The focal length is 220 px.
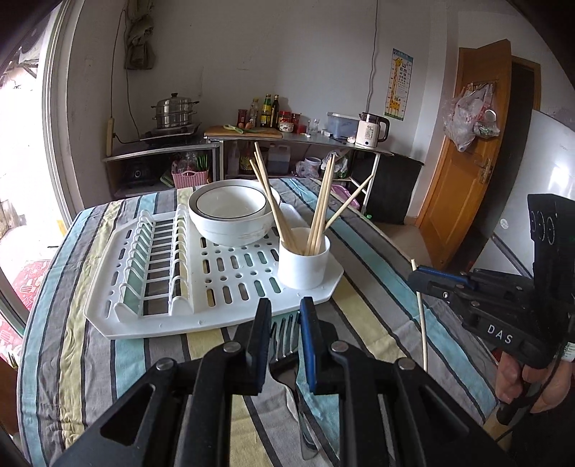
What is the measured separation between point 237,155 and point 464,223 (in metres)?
1.683

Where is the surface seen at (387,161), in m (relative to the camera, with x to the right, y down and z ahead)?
(0.864, -0.717, 1.604)

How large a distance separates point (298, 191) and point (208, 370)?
56.8 cm

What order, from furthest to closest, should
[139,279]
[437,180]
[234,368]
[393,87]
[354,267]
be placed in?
[437,180] > [393,87] > [354,267] > [139,279] > [234,368]

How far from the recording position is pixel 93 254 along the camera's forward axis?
313 millimetres

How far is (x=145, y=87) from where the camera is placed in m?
1.033

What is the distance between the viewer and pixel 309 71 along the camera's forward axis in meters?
1.244

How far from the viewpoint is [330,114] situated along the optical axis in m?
1.359

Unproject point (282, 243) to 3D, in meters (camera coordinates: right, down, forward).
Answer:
(-0.002, -0.005, 0.290)

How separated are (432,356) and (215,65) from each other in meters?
1.811

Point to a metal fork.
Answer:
(284, 338)

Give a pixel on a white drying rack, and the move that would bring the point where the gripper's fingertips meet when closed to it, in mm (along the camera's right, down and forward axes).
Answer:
[162, 329], offset (-146, 64, 94)

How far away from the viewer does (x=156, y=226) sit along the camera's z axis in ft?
1.293

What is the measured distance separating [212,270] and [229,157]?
130.2cm

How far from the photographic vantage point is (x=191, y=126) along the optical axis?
1.070 metres

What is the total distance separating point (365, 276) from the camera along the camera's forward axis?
0.356m

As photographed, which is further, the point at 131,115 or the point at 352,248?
the point at 131,115

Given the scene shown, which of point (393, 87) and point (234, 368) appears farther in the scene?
point (393, 87)

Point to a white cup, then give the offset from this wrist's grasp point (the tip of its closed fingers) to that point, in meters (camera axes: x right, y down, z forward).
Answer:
[304, 264], offset (0.025, -0.013, 0.144)

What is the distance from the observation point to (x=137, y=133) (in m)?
1.255
